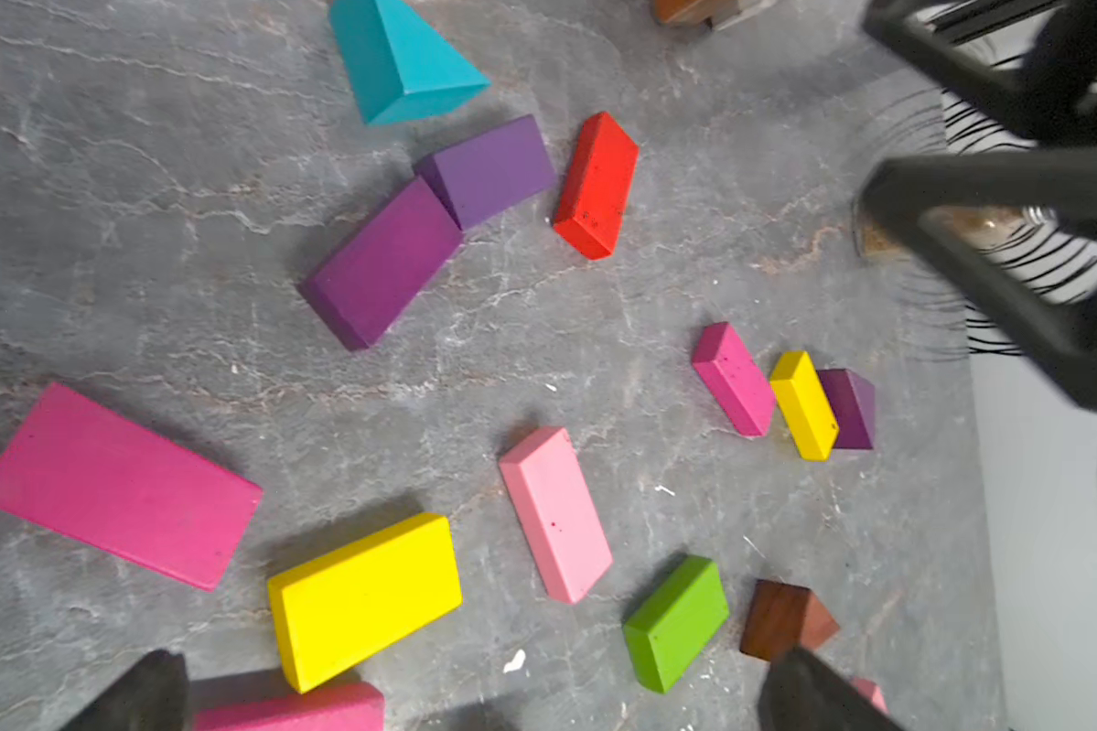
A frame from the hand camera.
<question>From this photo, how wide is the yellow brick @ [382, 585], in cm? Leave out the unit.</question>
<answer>3.3</answer>
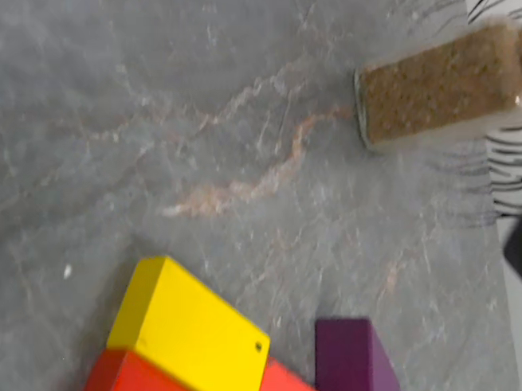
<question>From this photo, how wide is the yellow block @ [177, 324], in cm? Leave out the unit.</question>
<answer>3.1</answer>
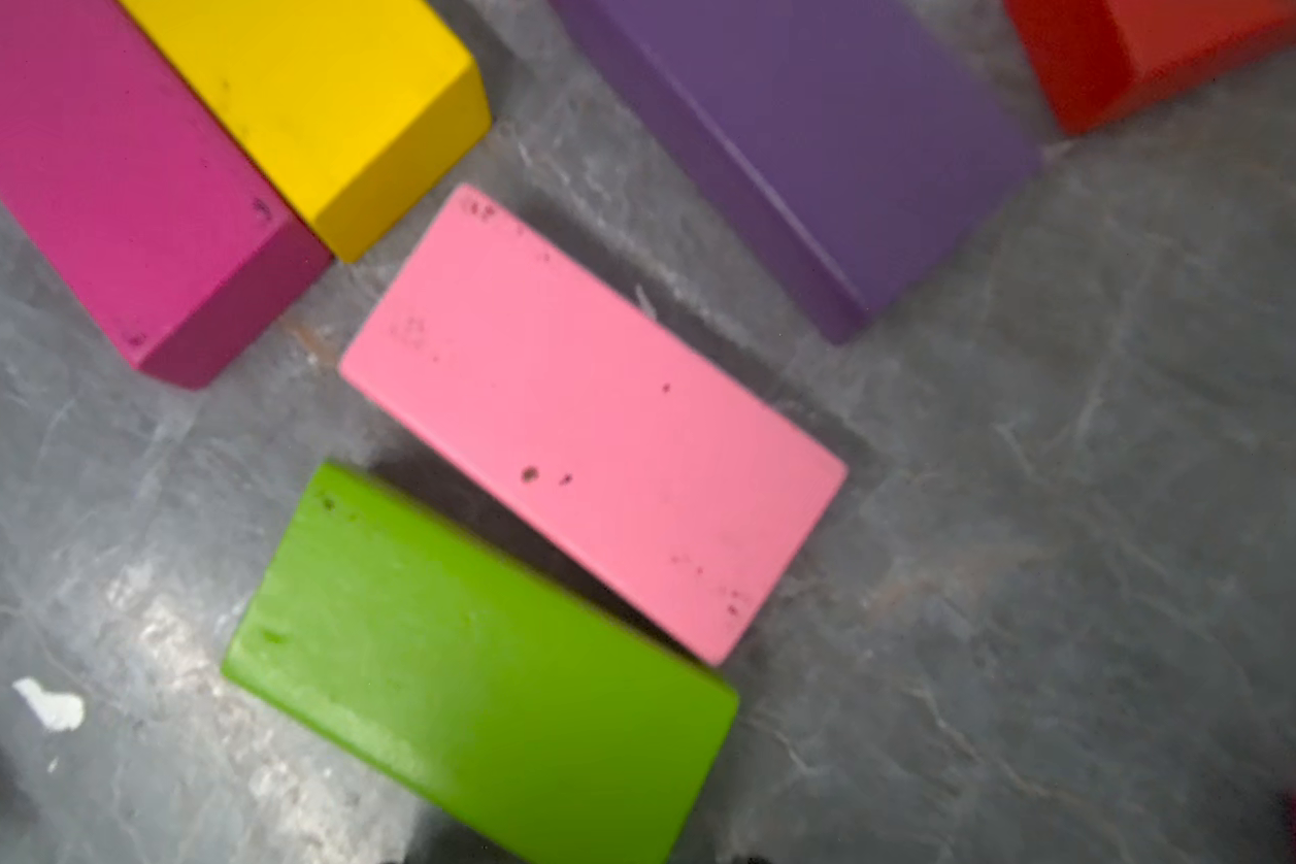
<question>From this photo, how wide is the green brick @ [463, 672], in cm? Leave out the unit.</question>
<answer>3.0</answer>
